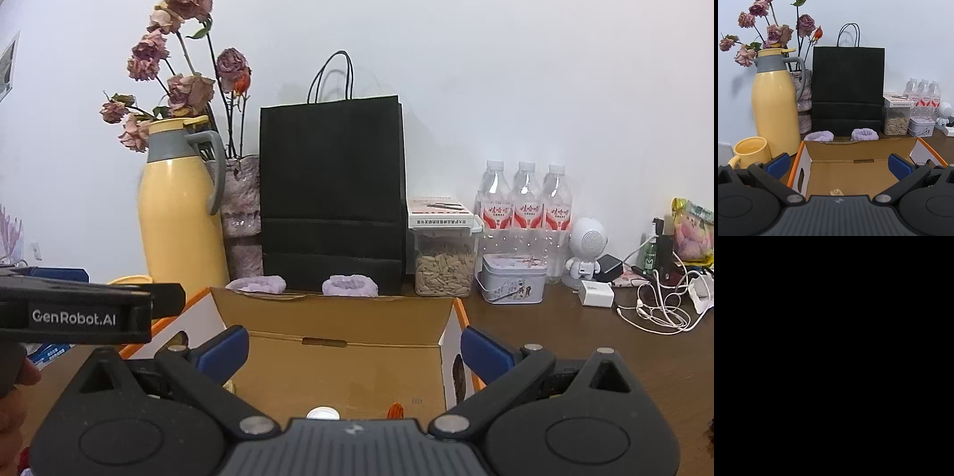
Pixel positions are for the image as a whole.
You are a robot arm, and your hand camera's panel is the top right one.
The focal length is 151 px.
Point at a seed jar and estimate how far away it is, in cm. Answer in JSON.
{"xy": [897, 121], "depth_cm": 54.4}
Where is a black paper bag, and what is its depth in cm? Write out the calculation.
Position in the image: (847, 92)
Edges: (812, 78), (883, 80)
Size in the image = √((883 − 812)² + (80 − 78)²) = 71 px
Actual size ≈ 24.9 cm
Depth = focal length × actual size / size in the image = 151 × 24.9 / 71 = 53.0 cm
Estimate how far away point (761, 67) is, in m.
0.350
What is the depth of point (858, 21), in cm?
52.6
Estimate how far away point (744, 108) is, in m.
0.655
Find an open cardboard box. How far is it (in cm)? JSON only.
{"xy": [859, 148], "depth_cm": 39.6}
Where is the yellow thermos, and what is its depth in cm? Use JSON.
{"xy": [774, 110], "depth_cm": 37.1}
